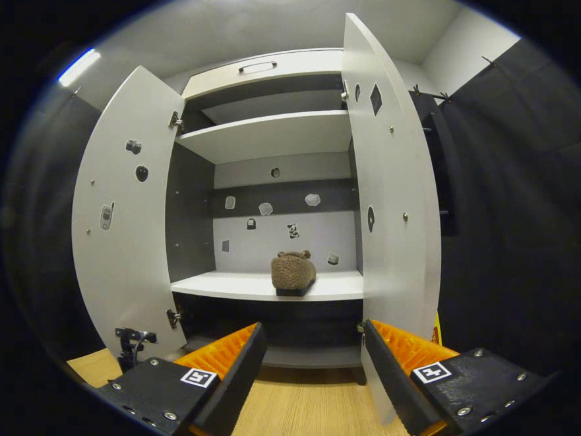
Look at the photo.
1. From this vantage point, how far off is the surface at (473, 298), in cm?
Its depth is about 61.4cm.
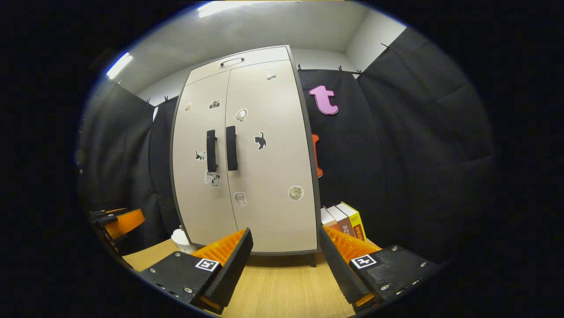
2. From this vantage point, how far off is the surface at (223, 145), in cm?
Its depth is about 44.0cm.
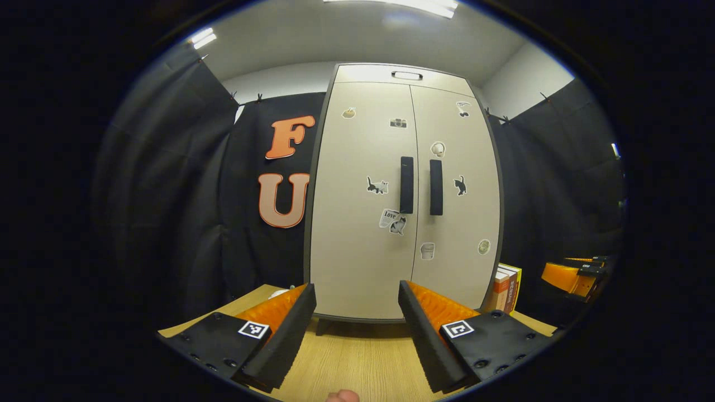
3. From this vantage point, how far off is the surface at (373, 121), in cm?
Its depth is about 44.6cm.
